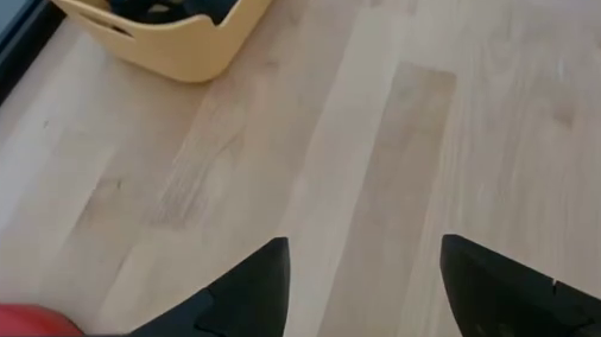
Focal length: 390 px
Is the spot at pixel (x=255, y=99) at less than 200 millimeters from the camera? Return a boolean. False
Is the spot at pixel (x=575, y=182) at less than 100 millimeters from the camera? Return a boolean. False
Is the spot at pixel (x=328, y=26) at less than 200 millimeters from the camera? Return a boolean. False
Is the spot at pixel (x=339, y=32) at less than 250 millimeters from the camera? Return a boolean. False
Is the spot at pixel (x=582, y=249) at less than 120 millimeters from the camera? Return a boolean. False
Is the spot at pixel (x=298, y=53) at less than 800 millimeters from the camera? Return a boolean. True
